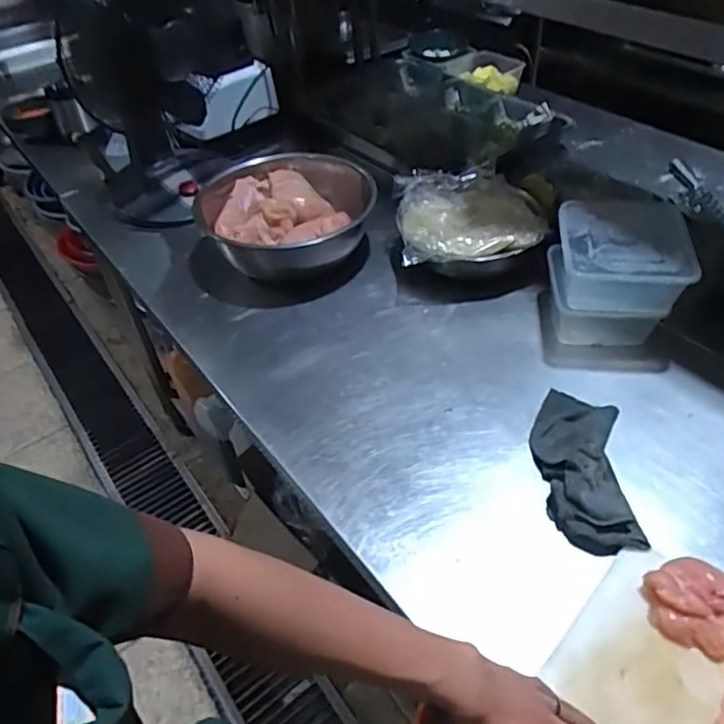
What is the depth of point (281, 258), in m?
1.069
